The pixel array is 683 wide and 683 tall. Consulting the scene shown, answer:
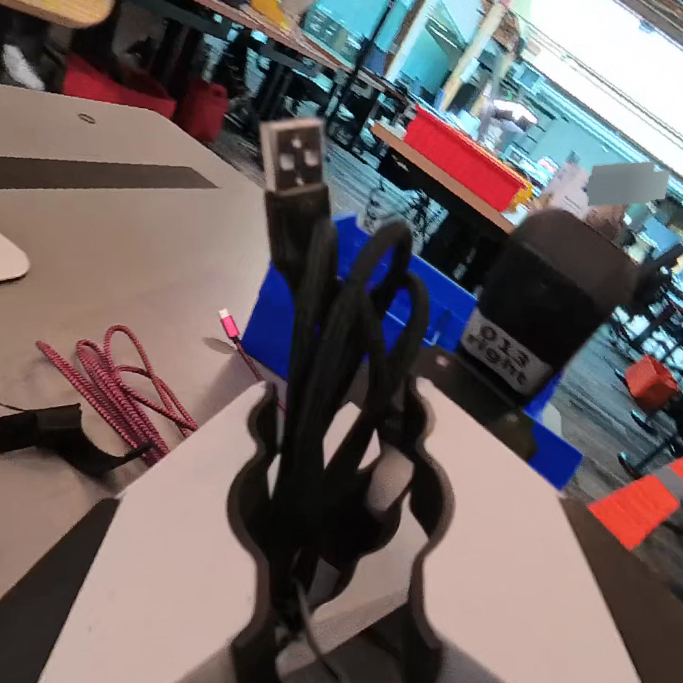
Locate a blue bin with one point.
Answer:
[403,312]

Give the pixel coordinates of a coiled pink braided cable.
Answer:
(120, 389)

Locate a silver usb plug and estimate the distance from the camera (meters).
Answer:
(292, 157), 0.128 meters

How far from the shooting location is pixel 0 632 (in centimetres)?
6.5

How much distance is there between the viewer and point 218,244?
2.039ft

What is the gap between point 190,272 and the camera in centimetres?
53.5

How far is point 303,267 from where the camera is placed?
0.427ft

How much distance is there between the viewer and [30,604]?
6.9 cm

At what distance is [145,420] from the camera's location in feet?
1.083

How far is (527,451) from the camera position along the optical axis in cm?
23.3
